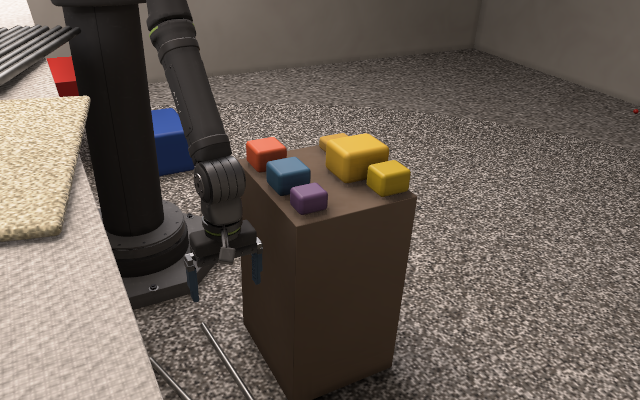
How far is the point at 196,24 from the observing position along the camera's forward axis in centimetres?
307.7

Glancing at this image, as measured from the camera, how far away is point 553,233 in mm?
1868

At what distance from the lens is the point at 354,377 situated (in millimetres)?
1251

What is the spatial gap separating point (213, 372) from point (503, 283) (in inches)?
35.01

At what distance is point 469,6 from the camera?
3.96 meters

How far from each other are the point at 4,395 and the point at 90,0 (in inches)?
41.19

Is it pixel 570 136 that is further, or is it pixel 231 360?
pixel 570 136

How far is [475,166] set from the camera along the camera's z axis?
2313 mm

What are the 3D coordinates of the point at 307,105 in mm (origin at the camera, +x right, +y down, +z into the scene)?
(-68, -511, 2890)

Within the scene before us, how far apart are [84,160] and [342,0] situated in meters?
2.01

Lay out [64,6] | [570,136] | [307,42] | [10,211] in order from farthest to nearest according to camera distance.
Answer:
[307,42]
[570,136]
[64,6]
[10,211]

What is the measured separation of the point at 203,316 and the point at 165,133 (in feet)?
2.87

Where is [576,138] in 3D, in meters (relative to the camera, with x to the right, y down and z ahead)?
(1.265, -0.303, 2.638)

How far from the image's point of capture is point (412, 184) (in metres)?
2.14

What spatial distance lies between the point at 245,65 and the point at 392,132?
47.50 inches

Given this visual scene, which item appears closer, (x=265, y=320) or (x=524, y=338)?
(x=265, y=320)

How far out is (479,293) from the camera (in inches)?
61.64

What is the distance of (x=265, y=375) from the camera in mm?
1268

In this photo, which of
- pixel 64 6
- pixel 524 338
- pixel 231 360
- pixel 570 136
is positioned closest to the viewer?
pixel 64 6

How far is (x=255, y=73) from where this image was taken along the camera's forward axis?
3356 mm

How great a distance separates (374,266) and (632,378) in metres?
0.74

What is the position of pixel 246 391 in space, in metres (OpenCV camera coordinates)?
(-0.166, 0.432, 1.206)

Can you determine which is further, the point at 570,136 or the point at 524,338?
the point at 570,136
